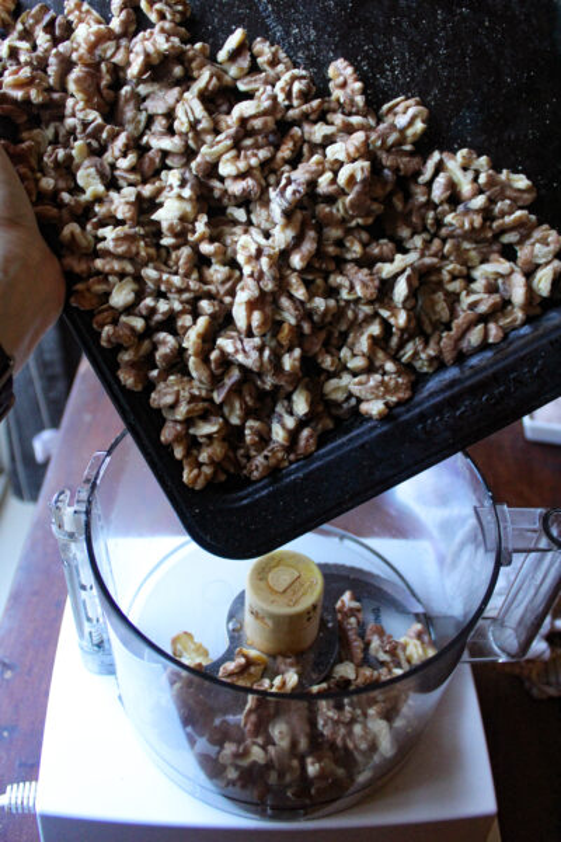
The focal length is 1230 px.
Input: Compute the depth of the pile of walnut near <303, 729> in camera coordinates. Round it. Write numbers in words.
Output: sixty centimetres
